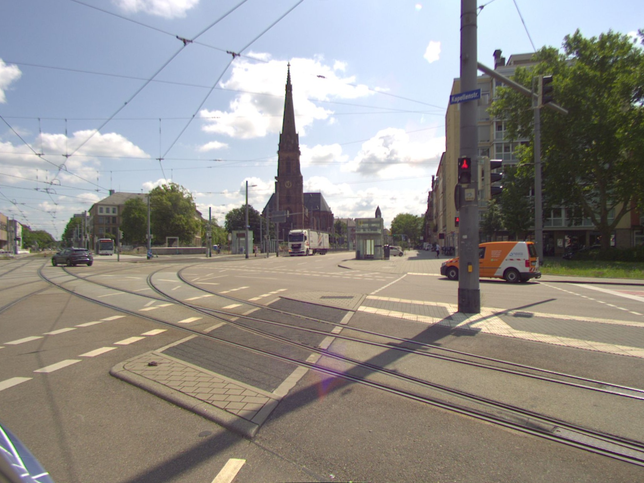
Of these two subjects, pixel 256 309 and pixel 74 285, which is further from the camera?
pixel 74 285

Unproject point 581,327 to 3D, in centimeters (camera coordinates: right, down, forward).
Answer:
(470, 151, 723)

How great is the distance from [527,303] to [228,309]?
802cm

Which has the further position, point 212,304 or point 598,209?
point 598,209

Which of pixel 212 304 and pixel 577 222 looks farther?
pixel 577 222

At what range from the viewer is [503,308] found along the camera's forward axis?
32.8ft

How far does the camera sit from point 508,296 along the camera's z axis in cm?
1290

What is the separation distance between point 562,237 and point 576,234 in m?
1.65

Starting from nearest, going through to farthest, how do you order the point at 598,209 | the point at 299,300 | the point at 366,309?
the point at 366,309 → the point at 299,300 → the point at 598,209

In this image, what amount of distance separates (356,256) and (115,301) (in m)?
31.4

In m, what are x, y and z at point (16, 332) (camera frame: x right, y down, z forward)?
(-5.87, 1.70, 7.79)

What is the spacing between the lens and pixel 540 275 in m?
16.5

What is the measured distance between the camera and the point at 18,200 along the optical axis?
3571 cm

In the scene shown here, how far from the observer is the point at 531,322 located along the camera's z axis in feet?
25.5

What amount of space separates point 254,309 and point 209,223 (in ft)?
170

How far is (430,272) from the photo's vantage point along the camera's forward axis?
2669cm

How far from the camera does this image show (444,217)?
73.9 m

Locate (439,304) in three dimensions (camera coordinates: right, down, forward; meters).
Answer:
(3.10, 1.61, 10.56)

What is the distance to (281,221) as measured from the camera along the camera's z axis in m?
54.3

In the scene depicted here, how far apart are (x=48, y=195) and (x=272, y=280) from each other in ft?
65.6

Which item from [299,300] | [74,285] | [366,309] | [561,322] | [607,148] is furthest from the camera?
[607,148]

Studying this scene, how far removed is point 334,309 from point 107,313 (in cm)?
557

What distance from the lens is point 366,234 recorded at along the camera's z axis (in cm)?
4083
